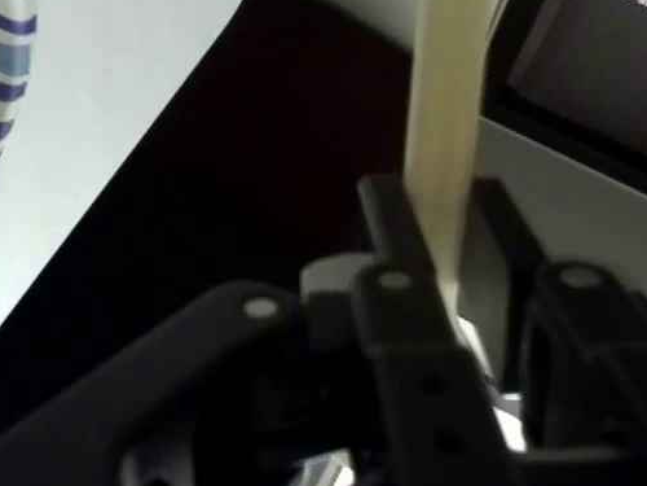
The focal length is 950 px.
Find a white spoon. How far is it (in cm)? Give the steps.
Position in the image: (456, 4)
Edge pixels: (413, 61), (485, 68)
Size in pixels = √((485 - 413)² + (68 - 61)²) = 72 px
Physical size ≈ 1.1 cm
Depth = focal length × physical size / size in pixels = 950 × 1.1 / 72 = 14.5 cm
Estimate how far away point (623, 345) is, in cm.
10.5
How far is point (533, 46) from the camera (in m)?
1.056
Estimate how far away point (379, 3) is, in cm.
105.0
